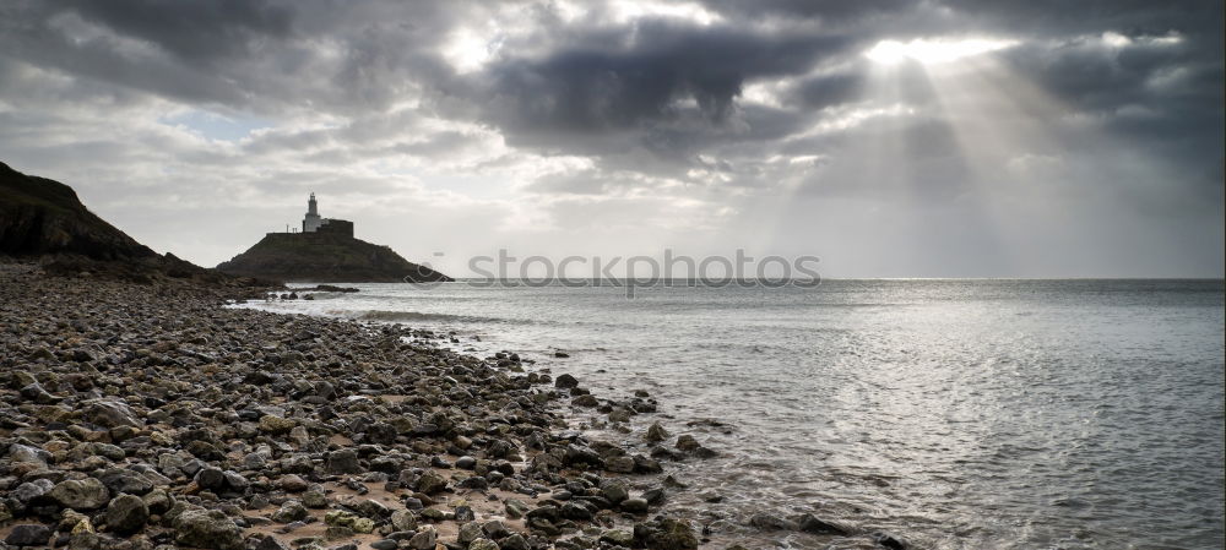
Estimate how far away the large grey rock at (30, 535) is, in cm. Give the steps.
Opposite edges: (0, 540), (52, 534)
Actual size ≈ 38.2 cm
Apparent size = √((52 − 0)² + (540 − 534)²) = 52 px
Focal length ≈ 620 px
Distance from the camera = focal length × actual size / apparent size = 620 × 38.2 / 52 = 455.5 cm
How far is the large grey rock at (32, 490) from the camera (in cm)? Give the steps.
Opposite edges: (10, 496), (54, 484)
Actual size ≈ 36.5 cm
Apparent size = √((54 − 10)² + (496 − 484)²) = 46 px
Distance from the camera = focal length × actual size / apparent size = 620 × 36.5 / 46 = 492.0 cm
